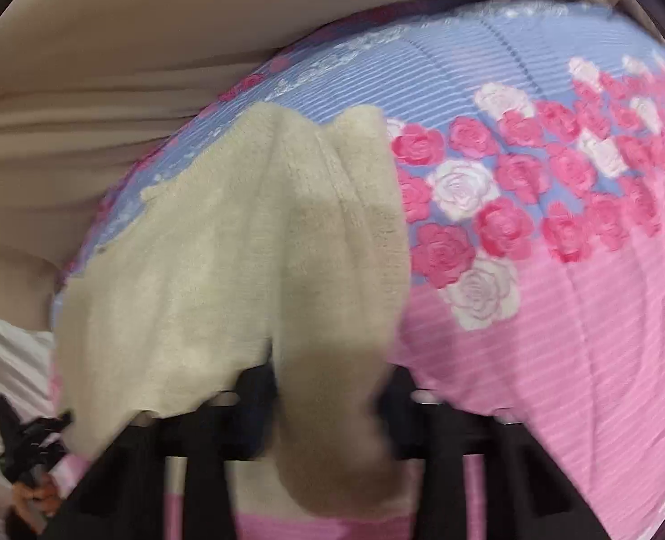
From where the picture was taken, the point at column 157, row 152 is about 0.344m away.
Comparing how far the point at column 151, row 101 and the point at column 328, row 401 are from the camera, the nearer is the point at column 328, row 401.
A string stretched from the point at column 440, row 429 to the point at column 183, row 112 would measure 0.426m.
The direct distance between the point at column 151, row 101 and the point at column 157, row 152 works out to 0.102m.
